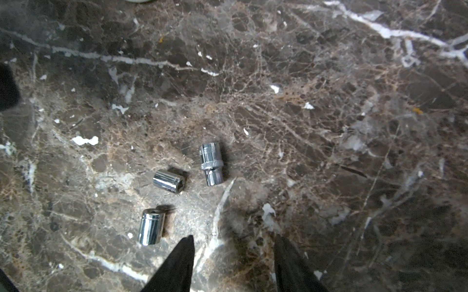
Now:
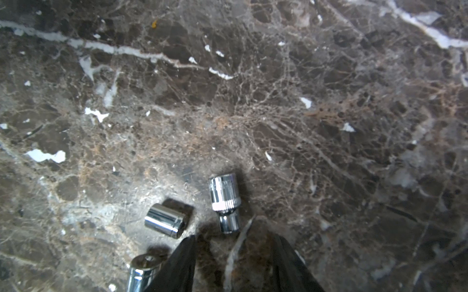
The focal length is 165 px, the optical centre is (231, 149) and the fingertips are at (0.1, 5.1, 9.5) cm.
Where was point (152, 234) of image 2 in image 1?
[159, 194]
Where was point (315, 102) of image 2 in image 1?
[282, 88]
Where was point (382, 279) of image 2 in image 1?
[338, 224]
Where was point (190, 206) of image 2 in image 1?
[187, 172]
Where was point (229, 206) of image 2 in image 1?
[214, 165]
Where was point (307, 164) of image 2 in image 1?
[276, 136]
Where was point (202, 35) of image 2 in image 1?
[195, 45]
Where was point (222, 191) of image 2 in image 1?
[208, 154]
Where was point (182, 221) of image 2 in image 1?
[180, 181]
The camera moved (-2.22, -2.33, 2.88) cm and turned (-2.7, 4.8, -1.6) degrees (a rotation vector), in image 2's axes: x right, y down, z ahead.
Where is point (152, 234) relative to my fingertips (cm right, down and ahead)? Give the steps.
Same point in image 1: (159, 194)
Lens distortion: small
Corrected for the turn = (159, 194) rotated by (2.7, -4.8, 1.6) degrees = (142, 185)
Shift in y = 185 - 234 = -49 px
Pixels from centre = 185 - 149 = 36 px
Depth = (focal length · move down - pixels from centre · move ahead) / shift = (165 · (-2.33) - 36 · 2.88) / (-49) = (-384.45 - 103.68) / (-49) = -488.13 / (-49) = 10.0 cm
Right of the camera ≈ -4.8 cm
Down from the camera ≈ 4.8 cm
From the fingertips = (right, down, depth) - fingertips = (-4.8, 4.8, 10.0) - (0.1, 5.1, 9.5) = (-4.9, -0.3, 0.5) cm
Between the fingers? maybe
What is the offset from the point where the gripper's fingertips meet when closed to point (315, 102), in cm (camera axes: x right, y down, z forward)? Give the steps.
Same point in image 1: (282, 88)
Lens distortion: small
Corrected for the turn = (282, 88) rotated by (2.7, -4.8, 1.6) degrees = (270, 82)
Shift in x = 270 - 315 = -45 px
Pixels from centre = 270 - 231 = 39 px
Depth = (focal length · move right - pixels from centre · move ahead) / shift = (165 · (-2.22) - 39 · 2.88) / (-45) = (-366.3 - 112.32) / (-45) = -478.62 / (-45) = 10.6 cm
Right of the camera = (x - centre x) · depth / focal length = (315 - 231) · 10.6 / 165 = 5.4 cm
Down from the camera = (y - centre y) · depth / focal length = (102 - 149) · 10.6 / 165 = -3.0 cm
From the fingertips = (right, down, depth) - fingertips = (5.4, -3.0, 10.6) - (0.1, 5.1, 9.5) = (5.3, -8.1, 1.1) cm
Between the fingers? no
